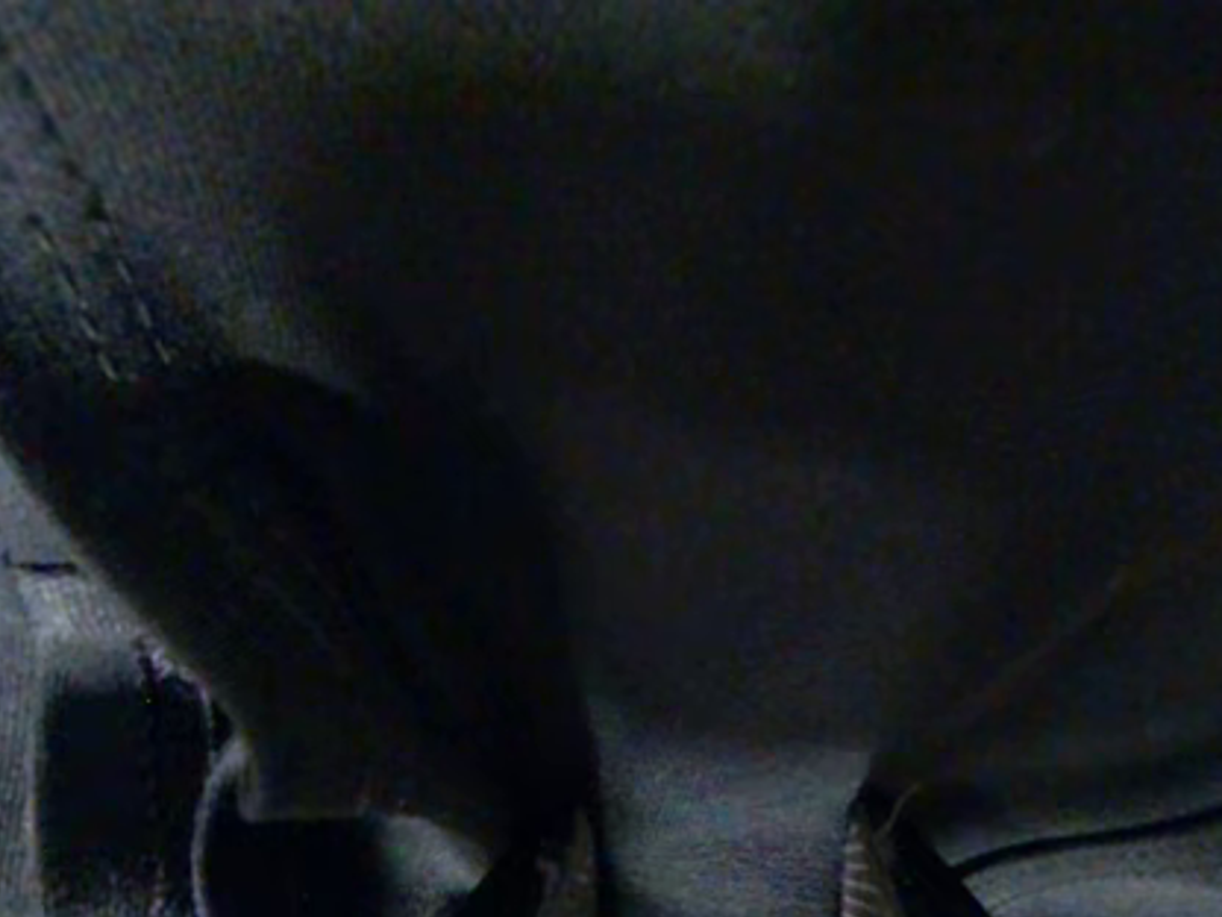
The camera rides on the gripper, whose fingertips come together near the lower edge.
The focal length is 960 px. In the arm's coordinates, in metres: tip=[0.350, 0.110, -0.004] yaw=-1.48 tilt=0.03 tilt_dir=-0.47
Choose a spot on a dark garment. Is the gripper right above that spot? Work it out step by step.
Dark garment: pixel (691, 421)
Going straight down, the gripper lands at: (717, 838)
Offset right in the image: about -0.002 m
Offset up in the image: about 0.045 m
Image right, in the arm's axes = (cos(yaw), sin(yaw)) = (cos(-1.48), sin(-1.48)) = (0.091, -0.996)
Image up, in the arm's axes = (-sin(yaw), cos(yaw)) = (0.996, 0.091)
Move = offset right * image right + offset up * image up = -0.002 * (0.091, -0.996) + 0.045 * (0.996, 0.091) = (0.045, 0.006) m
Target = tip + move = (0.350, 0.110) + (0.045, 0.006) = (0.395, 0.116) m
Distance to move = sqrt(0.045^2 + 0.006^2) = 0.045 m
Lined up (within 0.02 m)? 0.045 >= 0.02, so no
